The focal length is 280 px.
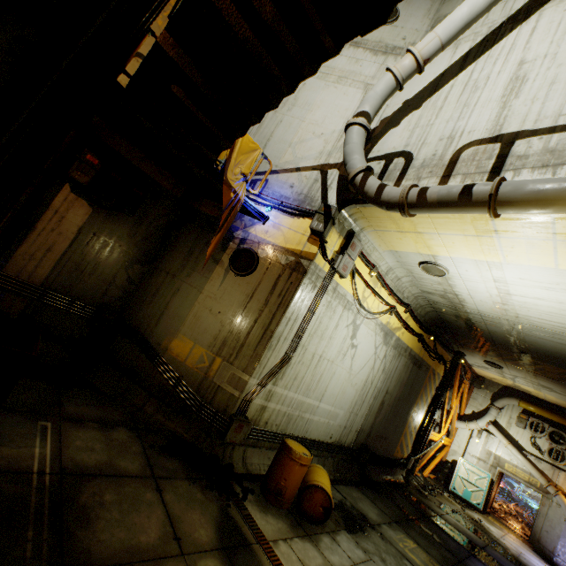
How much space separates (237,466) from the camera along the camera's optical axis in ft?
22.4

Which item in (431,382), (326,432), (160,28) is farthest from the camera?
(431,382)

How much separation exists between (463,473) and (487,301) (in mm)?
13678

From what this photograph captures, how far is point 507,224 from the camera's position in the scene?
212 inches

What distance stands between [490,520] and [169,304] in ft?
65.2

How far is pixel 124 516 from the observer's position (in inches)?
158

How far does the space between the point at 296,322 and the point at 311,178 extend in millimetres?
4094

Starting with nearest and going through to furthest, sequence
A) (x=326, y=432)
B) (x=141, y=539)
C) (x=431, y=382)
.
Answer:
(x=141, y=539)
(x=326, y=432)
(x=431, y=382)

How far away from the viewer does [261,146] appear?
341 inches

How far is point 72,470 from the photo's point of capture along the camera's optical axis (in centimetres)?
432

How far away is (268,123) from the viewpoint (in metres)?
8.86

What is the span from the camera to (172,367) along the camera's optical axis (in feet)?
23.6

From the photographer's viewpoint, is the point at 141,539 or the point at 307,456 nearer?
the point at 141,539

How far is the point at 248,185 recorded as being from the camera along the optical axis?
8367 mm

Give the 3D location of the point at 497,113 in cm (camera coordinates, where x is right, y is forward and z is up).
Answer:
(432, 571, 342)

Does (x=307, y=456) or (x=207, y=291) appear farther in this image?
(x=207, y=291)

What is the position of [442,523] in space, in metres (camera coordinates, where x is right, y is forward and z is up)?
(6.05, 10.73, -9.10)

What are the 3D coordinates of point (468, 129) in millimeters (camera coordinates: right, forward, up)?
(3923, 5992, 3249)

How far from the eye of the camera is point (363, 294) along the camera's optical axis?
9055 mm

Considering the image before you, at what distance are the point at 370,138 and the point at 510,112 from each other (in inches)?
130

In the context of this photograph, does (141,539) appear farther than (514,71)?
No

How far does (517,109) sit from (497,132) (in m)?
0.55

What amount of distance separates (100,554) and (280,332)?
4777 mm
